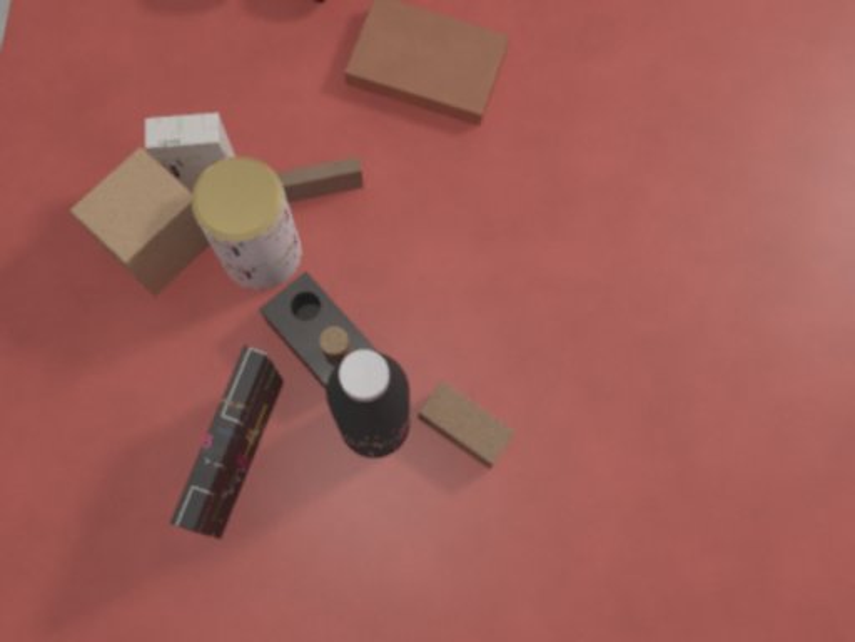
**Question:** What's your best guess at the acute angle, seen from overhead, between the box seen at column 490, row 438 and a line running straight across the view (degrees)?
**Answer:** 35°

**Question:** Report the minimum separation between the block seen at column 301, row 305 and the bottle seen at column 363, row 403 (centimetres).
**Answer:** 0.9 centimeters

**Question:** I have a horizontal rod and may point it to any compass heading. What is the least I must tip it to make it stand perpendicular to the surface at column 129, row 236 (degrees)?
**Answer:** 90°

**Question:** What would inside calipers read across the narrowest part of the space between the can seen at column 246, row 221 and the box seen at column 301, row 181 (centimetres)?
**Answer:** 0.8 centimeters

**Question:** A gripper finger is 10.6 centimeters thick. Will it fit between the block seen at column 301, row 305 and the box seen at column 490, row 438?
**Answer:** no

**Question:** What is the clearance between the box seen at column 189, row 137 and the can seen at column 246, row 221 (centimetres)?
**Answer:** 3.2 centimeters

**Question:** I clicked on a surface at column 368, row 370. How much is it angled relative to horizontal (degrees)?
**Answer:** 0°

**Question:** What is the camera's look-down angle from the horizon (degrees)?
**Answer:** 74°

